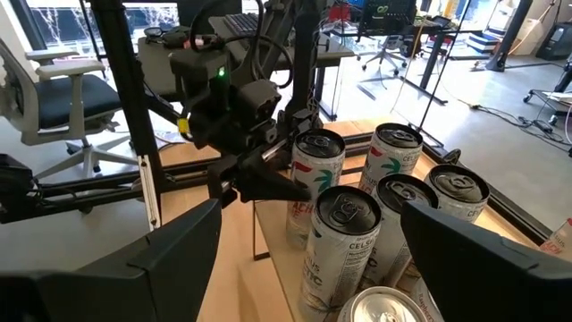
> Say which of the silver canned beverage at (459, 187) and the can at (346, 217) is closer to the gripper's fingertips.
the can
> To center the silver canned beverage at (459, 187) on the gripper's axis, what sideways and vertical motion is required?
right by 146 mm; down by 62 mm
